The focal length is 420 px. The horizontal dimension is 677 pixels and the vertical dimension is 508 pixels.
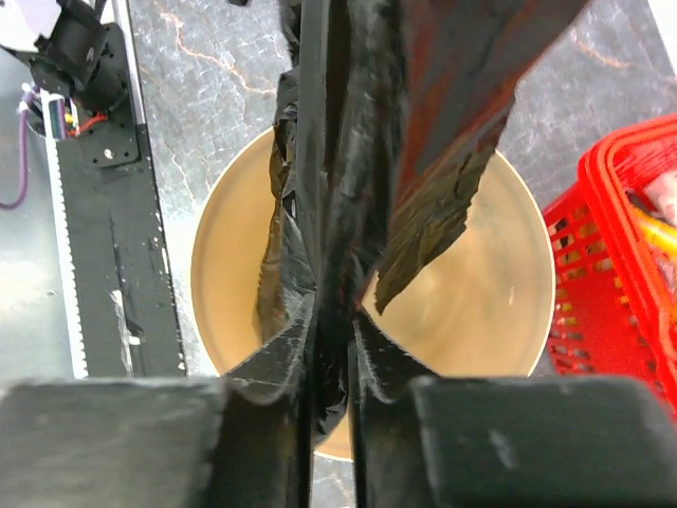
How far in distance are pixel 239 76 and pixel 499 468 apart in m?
0.594

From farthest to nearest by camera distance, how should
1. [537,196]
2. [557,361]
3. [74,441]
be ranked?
[537,196] > [557,361] > [74,441]

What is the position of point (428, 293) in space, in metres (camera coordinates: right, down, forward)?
(0.113, 0.047, 0.508)

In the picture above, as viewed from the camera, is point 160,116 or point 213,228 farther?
point 160,116

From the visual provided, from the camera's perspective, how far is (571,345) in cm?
41.9

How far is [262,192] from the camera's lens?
0.302 m

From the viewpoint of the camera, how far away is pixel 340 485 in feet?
1.553

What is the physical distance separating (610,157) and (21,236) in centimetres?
62.7

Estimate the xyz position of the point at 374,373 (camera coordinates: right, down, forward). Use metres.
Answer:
(0.007, 0.023, 0.081)

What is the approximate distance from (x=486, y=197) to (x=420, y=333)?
0.229 meters

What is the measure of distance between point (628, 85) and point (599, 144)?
37.2 centimetres

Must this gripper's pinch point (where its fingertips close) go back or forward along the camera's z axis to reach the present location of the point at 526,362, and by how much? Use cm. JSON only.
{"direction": "forward", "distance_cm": 11.4}

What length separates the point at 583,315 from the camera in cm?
37.9

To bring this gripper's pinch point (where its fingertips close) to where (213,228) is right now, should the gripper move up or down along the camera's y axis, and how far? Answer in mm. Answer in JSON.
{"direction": "up", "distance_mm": 36}

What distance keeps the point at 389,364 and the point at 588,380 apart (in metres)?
0.054

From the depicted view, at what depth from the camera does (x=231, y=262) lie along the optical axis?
29.7 cm

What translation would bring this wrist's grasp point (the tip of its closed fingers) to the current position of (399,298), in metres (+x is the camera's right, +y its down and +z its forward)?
(0.078, 0.035, 0.356)

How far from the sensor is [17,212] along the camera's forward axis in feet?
1.696

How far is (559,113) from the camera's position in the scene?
54.4 cm

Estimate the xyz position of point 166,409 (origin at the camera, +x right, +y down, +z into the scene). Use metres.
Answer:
(-0.013, 0.012, 0.032)

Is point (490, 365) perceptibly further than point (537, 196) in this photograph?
No

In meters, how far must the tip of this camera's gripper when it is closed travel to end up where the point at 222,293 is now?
0.157

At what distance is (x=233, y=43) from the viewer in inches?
21.86

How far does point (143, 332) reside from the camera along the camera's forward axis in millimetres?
496

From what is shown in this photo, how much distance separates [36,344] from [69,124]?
0.929ft

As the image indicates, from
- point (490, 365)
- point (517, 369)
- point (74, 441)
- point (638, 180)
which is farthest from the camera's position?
point (638, 180)

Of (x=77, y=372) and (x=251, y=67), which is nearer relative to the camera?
(x=77, y=372)
